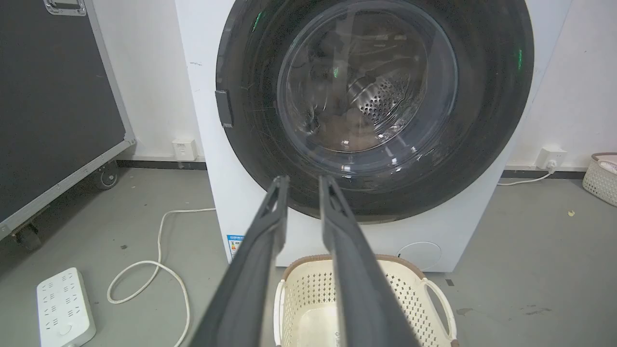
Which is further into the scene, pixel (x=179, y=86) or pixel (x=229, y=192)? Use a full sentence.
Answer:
Of pixel (x=179, y=86) and pixel (x=229, y=192), the more distant from the viewpoint is pixel (x=179, y=86).
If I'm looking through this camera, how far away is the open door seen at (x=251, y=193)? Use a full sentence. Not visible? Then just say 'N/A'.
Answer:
N/A
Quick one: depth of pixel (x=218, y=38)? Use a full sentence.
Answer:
From the look of it, pixel (x=218, y=38) is 0.371m from the camera.
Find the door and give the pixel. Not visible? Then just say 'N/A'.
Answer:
(x=366, y=82)
